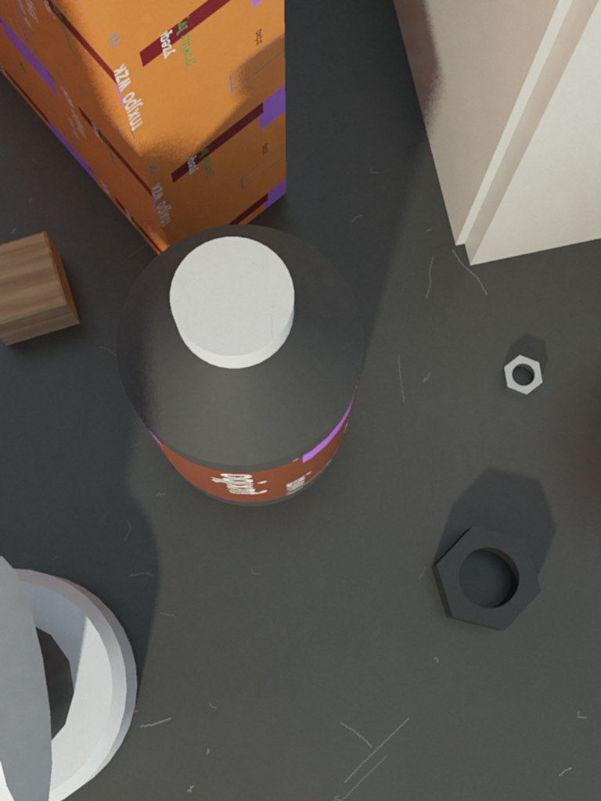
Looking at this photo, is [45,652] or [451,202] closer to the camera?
[45,652]

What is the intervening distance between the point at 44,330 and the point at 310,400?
15.6 cm

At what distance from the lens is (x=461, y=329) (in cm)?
44.6

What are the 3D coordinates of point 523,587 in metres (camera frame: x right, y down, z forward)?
(0.077, 0.065, 0.411)

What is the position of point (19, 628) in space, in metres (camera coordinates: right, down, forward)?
(-0.066, 0.054, 0.280)

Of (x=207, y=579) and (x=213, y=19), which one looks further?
(x=207, y=579)

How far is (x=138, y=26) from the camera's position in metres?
0.275

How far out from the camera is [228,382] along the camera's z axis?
30.7 centimetres

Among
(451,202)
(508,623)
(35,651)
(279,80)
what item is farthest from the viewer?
(451,202)

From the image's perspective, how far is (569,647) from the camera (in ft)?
1.390

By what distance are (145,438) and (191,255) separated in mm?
157

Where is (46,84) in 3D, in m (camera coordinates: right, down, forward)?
(-0.083, -0.103, 0.388)

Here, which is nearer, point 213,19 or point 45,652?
point 213,19

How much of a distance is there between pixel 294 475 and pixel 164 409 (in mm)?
66

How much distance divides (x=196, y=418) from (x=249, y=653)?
135 millimetres

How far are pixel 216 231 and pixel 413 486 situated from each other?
0.141m

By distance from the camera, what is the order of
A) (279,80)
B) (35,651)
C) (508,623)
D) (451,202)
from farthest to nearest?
1. (451,202)
2. (508,623)
3. (279,80)
4. (35,651)

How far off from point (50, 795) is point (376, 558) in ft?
0.448

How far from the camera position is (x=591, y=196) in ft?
1.313

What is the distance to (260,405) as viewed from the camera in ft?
1.028

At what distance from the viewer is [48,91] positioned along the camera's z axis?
39.5cm

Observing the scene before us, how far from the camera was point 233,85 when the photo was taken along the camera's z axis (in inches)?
13.36

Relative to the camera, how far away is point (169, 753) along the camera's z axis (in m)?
0.415
